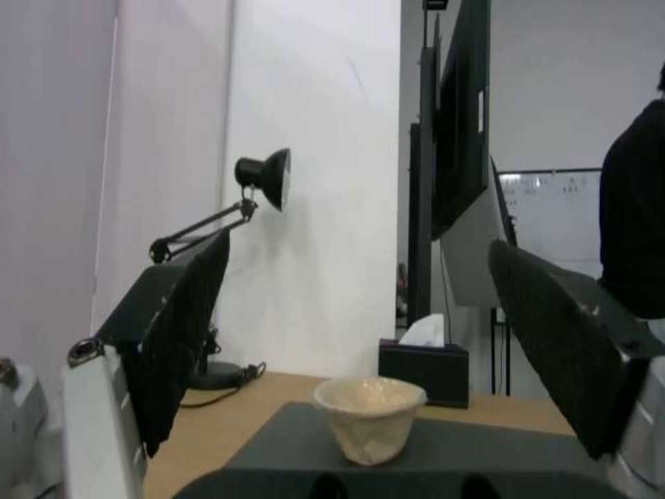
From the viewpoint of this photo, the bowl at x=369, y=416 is four hundred twenty-seven millimetres away.
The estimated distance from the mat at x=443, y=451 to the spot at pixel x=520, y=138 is two thousand eight hundred seventy-eight millimetres.
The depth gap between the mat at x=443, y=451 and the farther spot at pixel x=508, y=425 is one hundred eighteen millimetres.
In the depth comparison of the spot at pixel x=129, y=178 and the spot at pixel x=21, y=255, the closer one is the spot at pixel x=21, y=255.
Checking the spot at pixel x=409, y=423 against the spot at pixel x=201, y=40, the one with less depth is the spot at pixel x=409, y=423.
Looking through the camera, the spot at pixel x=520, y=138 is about two thousand eight hundred twenty-seven millimetres away.
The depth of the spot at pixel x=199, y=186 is one thousand eight millimetres.
